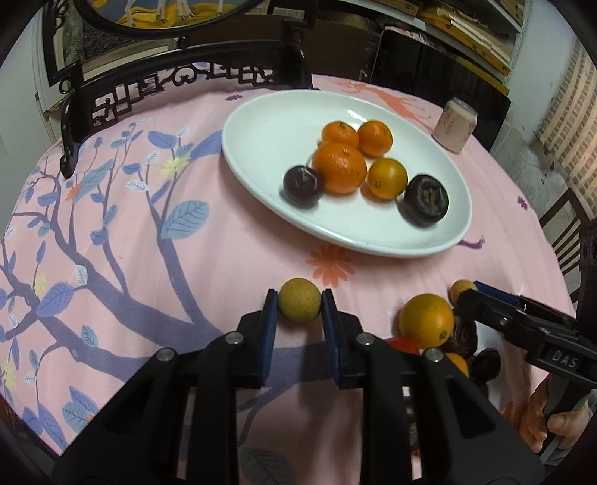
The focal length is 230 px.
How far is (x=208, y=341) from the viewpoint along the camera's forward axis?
111 millimetres

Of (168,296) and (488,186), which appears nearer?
(168,296)

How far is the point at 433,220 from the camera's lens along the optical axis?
0.169 metres

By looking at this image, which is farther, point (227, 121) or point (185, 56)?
point (185, 56)

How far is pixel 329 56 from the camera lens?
2.557ft

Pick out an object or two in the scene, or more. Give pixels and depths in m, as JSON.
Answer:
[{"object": "pale drink can", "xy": [455, 124], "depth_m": 0.283}, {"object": "small yellow-brown longan", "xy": [299, 304], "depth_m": 0.111}, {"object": "dark carved wooden stand", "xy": [149, 89], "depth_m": 0.220}, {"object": "white oval plate", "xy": [261, 123], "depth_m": 0.220}]

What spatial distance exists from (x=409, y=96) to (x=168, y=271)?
63.8 cm

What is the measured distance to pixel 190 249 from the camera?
14.2 cm

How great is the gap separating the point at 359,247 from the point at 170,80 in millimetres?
330

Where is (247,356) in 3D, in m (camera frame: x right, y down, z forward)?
(-0.018, 0.043, 0.073)

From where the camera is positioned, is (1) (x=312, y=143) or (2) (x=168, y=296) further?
(1) (x=312, y=143)

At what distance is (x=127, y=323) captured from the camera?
105mm

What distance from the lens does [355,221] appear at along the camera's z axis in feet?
0.566

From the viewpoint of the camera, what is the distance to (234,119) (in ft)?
0.622

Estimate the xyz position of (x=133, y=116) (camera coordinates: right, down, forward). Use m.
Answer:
(-0.236, -0.172, 0.231)

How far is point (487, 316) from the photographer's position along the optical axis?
0.337 ft

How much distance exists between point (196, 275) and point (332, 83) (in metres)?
0.454

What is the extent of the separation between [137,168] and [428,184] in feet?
0.894
